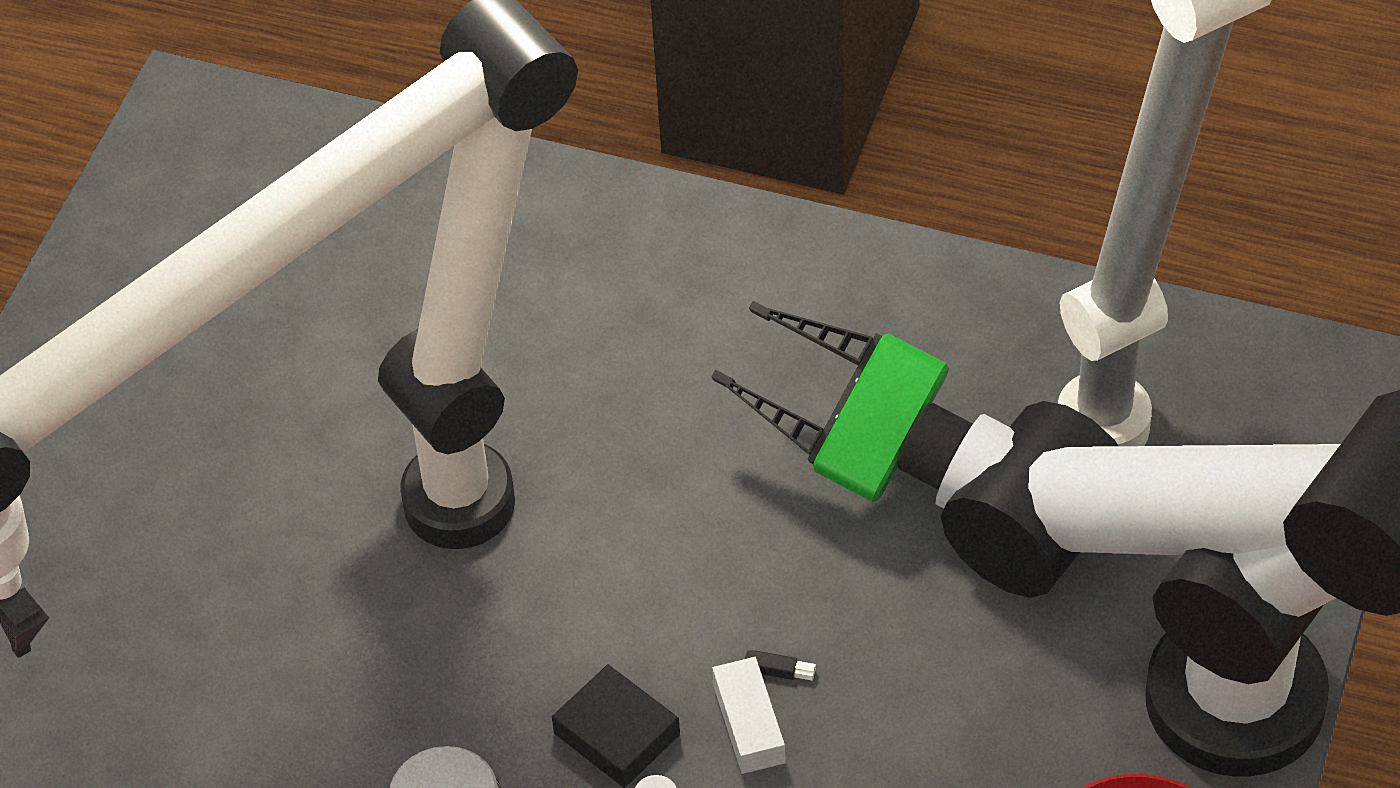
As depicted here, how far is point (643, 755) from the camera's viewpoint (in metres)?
2.69

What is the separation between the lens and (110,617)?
9.217 ft

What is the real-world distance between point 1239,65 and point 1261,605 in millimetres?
1630

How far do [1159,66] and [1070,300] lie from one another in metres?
0.34

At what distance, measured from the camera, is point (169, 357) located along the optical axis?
2971mm

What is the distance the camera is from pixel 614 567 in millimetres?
2821

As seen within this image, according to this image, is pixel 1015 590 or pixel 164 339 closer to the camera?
pixel 164 339

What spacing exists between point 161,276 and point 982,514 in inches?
27.10

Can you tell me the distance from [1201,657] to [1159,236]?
322 millimetres

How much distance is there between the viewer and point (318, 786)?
2.71 m

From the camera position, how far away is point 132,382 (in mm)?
2956

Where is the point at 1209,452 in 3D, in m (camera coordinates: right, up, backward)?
(0.378, -0.043, -2.547)

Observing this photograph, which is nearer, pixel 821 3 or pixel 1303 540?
pixel 1303 540

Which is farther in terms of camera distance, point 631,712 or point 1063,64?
point 1063,64

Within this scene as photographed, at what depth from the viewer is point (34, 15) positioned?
415.8cm

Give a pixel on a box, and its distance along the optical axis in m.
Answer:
(616,725), 2.697 m

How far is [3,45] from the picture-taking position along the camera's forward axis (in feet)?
13.55

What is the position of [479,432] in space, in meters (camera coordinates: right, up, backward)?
(-0.176, -0.031, -2.739)
